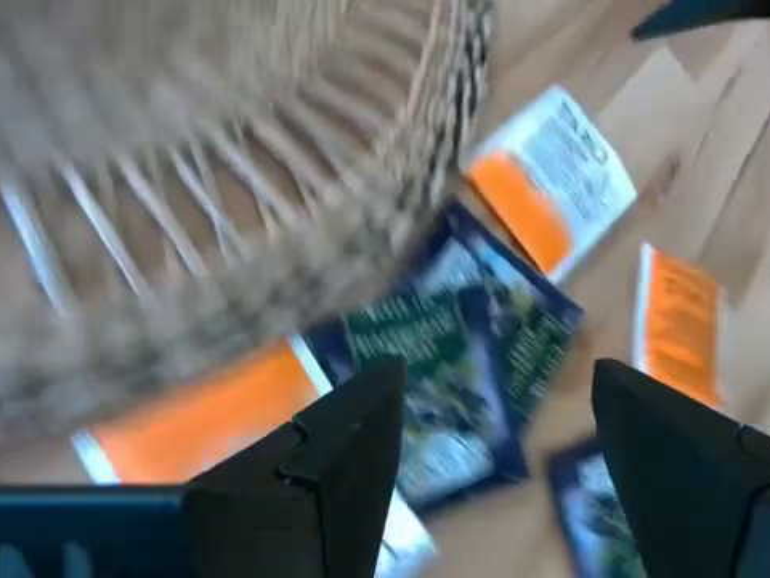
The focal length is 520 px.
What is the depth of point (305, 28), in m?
0.191
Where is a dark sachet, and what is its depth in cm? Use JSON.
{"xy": [464, 458], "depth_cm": 18.2}
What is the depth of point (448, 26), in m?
0.223
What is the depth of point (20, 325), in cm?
13.2
